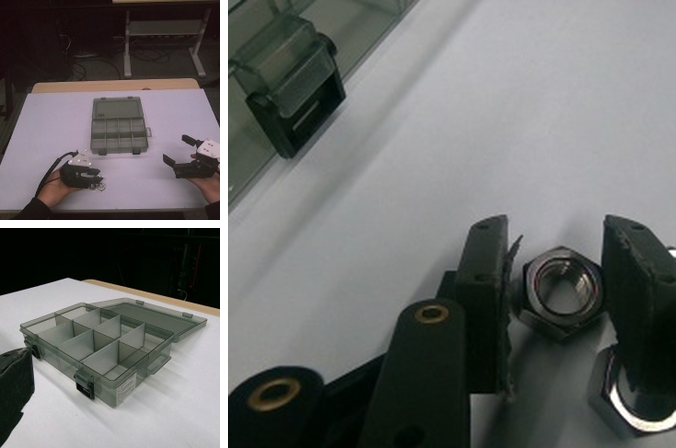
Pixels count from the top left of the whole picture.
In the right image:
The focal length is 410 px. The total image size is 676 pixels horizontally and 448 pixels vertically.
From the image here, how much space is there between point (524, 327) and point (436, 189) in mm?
50

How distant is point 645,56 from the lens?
150 mm

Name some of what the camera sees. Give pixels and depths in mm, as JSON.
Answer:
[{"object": "steel hex nut", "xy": [559, 288], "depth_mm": 99}]

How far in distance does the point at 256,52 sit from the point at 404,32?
0.068 metres

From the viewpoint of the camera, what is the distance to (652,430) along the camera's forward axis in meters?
0.077

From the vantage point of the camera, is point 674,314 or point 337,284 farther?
point 337,284

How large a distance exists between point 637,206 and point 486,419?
0.251ft

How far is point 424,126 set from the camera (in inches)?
5.36

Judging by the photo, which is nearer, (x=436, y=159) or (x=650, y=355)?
(x=650, y=355)

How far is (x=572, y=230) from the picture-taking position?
0.387 ft

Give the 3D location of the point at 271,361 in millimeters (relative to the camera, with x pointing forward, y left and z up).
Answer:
(106, 43, -33)

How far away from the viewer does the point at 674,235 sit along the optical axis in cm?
11.6

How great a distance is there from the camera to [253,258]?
0.118m

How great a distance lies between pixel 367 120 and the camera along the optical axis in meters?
0.138

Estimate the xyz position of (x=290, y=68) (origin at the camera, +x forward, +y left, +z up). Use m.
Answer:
(0.107, 0.039, 0.038)

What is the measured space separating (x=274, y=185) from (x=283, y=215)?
11 millimetres

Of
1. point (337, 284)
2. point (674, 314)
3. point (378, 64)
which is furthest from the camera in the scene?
point (378, 64)

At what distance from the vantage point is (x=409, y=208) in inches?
4.84
